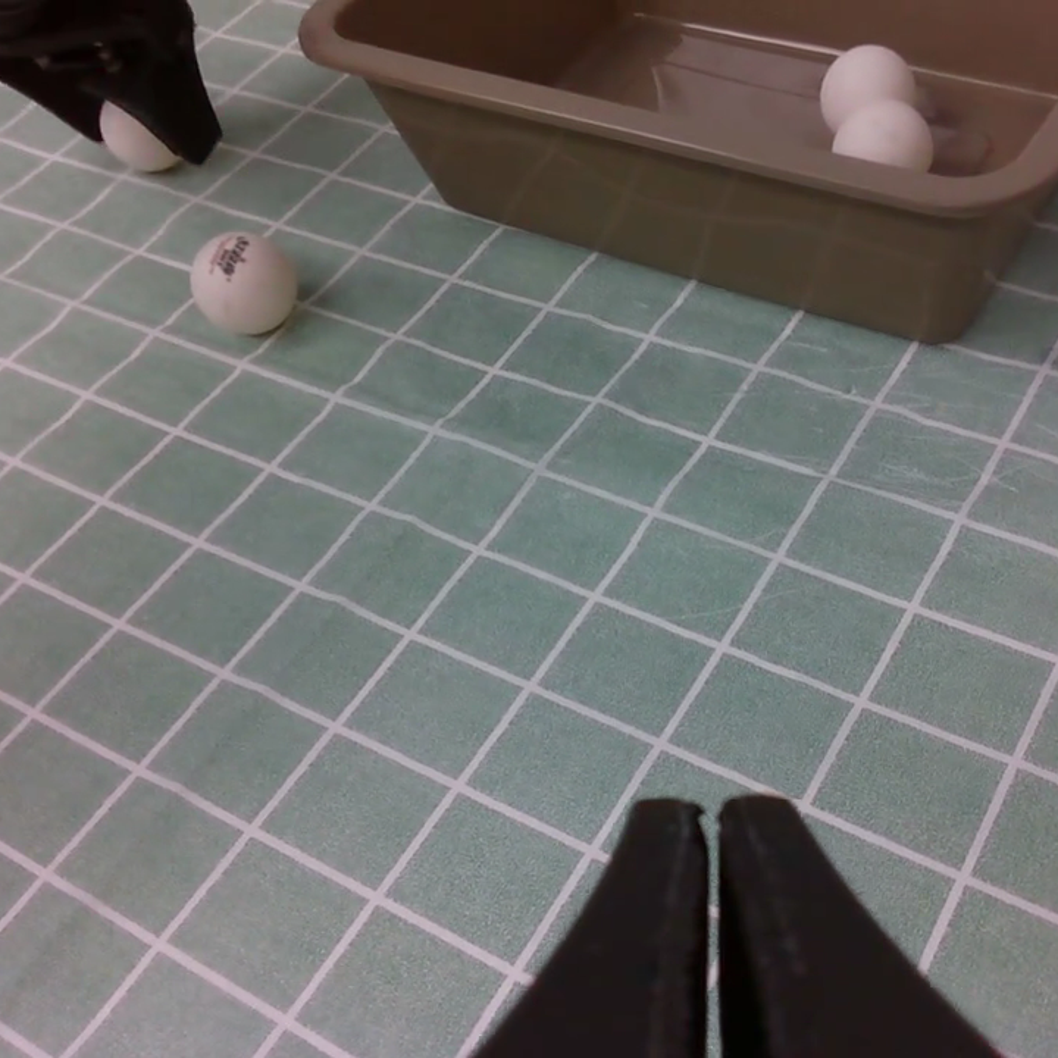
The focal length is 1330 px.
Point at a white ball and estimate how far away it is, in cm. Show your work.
Pixel: (241, 266)
Opposite edges: (191, 284), (297, 284)
Size in pixels = 297 − 191 = 106 px
Real size ≈ 4.2 cm
Depth = focal length × real size / size in pixels = 1330 × 4.2 / 106 = 52.7 cm
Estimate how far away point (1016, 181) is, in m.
0.419
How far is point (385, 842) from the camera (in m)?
0.402
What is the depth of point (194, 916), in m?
0.394
